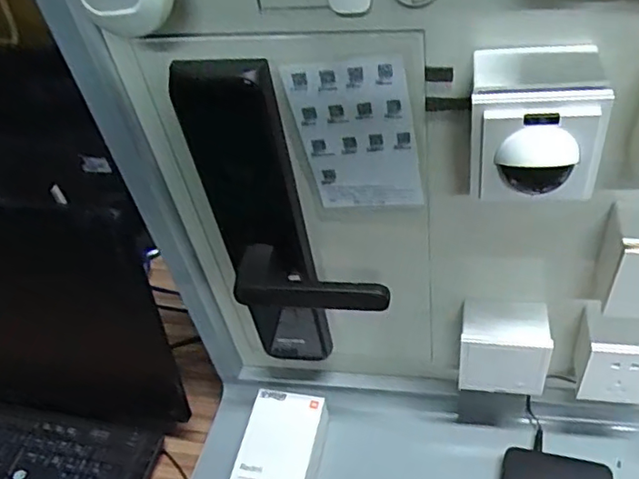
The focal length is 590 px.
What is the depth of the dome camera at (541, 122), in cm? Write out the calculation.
Edges: (544, 46), (543, 196)
Actual size ≈ 10.4 cm
Size in pixels = √((544 - 543)² + (196 - 46)²) = 150 px
Depth = focal length · actual size / size in pixels = 590 · 10.4 / 150 = 40.9 cm
